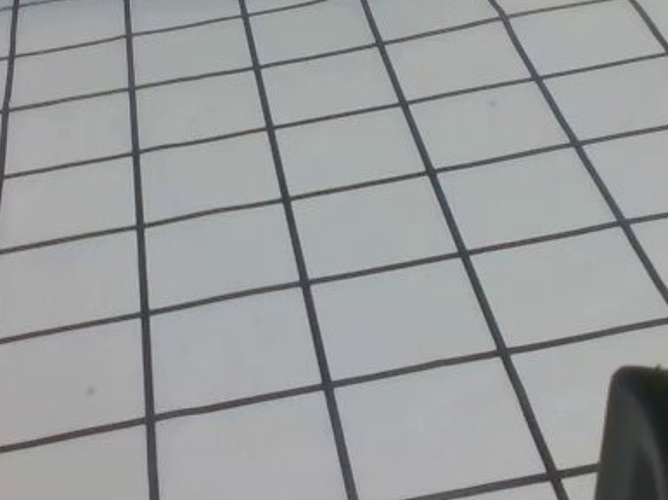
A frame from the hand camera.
(1) Less than 0.8m between the lens and the spot at pixel <637, 76>?
Solution: yes
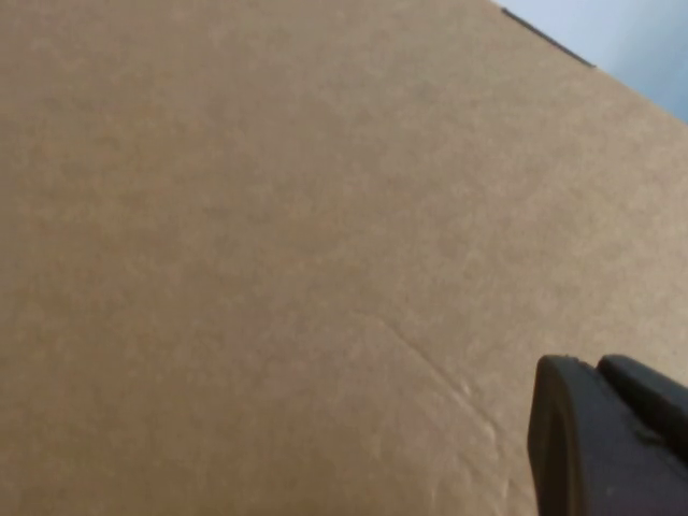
(2) Less than 0.1m between the lens and the spot at pixel <271, 327>?
Solution: no
